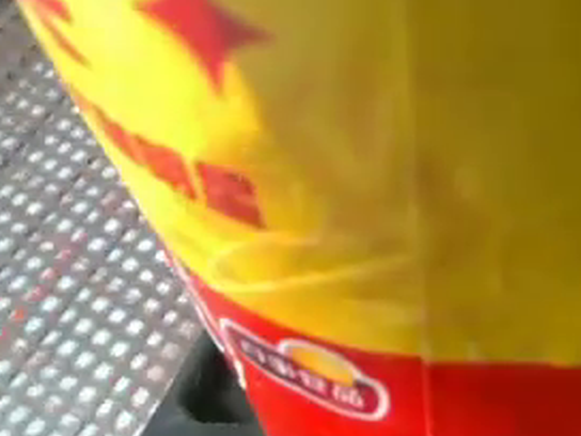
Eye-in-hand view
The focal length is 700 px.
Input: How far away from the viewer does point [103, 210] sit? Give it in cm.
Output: 34.5
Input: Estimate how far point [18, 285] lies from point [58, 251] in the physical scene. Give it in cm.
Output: 2.3
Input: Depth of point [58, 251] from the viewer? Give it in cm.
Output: 34.0
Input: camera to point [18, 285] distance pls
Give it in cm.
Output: 33.9
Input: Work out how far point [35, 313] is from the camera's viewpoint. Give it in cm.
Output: 33.0
